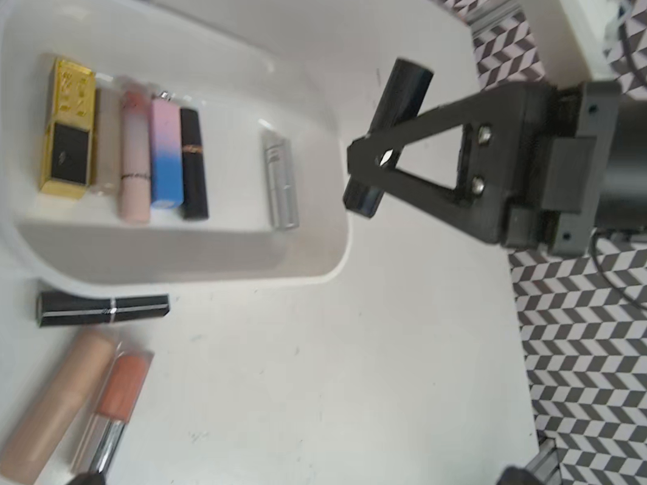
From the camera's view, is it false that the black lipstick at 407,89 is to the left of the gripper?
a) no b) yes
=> b)
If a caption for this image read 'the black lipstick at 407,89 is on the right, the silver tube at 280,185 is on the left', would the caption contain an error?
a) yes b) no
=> b)
